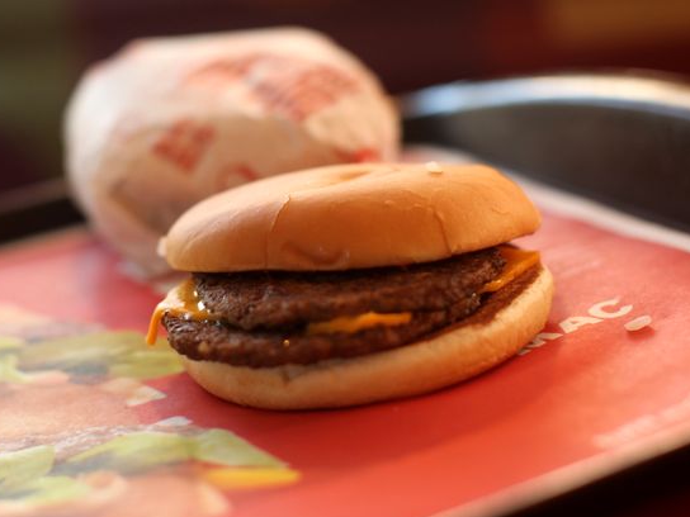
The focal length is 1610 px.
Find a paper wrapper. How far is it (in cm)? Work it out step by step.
Location: (213, 124)
Edges: (69, 167), (376, 79)
Size in pixels = √((376 − 69)² + (167 − 79)²) = 319 px
Actual size ≈ 10.7 cm
Depth = focal length × actual size / size in pixels = 1610 × 10.7 / 319 = 54.0 cm
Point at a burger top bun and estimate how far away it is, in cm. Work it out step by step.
Location: (350, 218)
Edges: (165, 238), (530, 203)
Size in pixels = √((530 − 165)² + (238 − 203)²) = 367 px
Actual size ≈ 9.5 cm
Depth = focal length × actual size / size in pixels = 1610 × 9.5 / 367 = 41.7 cm
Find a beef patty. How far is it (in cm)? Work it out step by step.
Location: (358, 341)
Edges: (178, 351), (538, 273)
Size in pixels = √((538 − 178)² + (351 − 273)²) = 368 px
Actual size ≈ 9.3 cm
Depth = focal length × actual size / size in pixels = 1610 × 9.3 / 368 = 40.7 cm
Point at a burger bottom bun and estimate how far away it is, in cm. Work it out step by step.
Location: (387, 364)
Edges: (209, 392), (544, 323)
Size in pixels = √((544 − 209)² + (392 − 323)²) = 342 px
Actual size ≈ 8.6 cm
Depth = focal length × actual size / size in pixels = 1610 × 8.6 / 342 = 40.5 cm
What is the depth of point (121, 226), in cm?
54.5
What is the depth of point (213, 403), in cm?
42.8
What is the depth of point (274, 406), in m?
0.412
